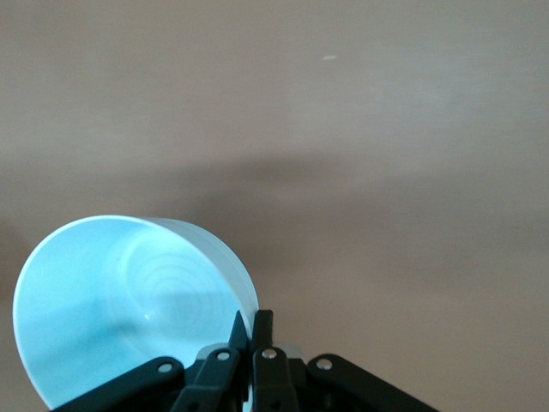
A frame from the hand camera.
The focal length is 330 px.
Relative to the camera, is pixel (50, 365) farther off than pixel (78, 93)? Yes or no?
no
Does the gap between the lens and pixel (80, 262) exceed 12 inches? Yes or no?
no
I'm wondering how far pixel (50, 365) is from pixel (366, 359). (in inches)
12.3 inches
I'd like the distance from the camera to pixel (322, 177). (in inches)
13.3 inches
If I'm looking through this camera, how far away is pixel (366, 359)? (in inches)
14.7 inches
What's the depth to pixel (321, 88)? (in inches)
12.6 inches
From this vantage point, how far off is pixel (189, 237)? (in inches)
5.9 inches
